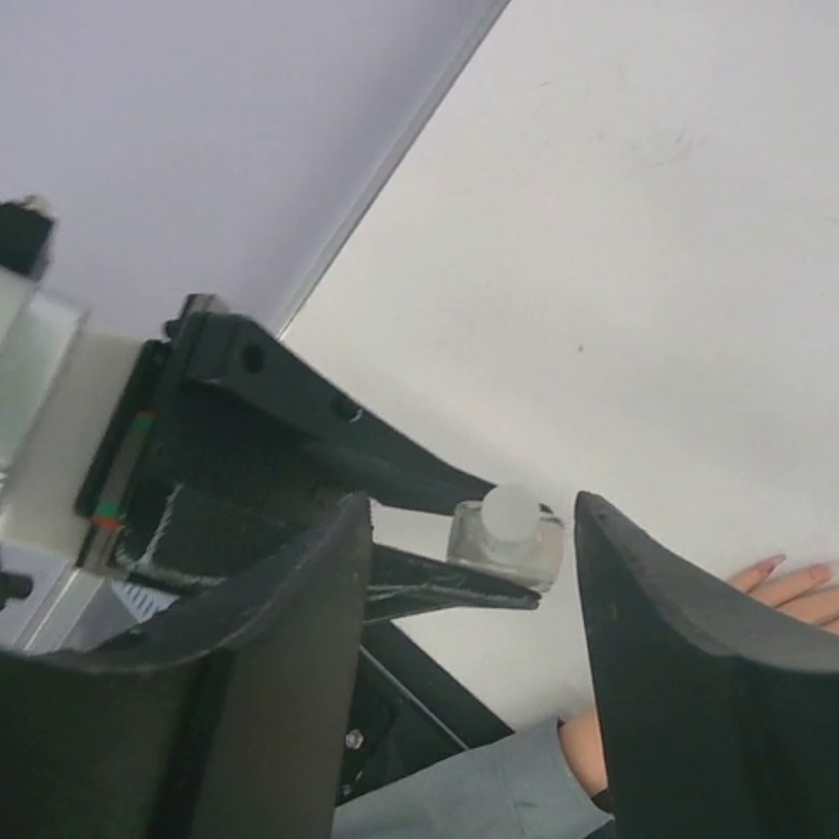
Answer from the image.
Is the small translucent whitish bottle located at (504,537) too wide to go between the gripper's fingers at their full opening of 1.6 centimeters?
yep
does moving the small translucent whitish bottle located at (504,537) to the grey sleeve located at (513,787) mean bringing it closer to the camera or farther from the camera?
farther
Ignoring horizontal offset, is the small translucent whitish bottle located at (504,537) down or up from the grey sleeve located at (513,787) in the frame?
up
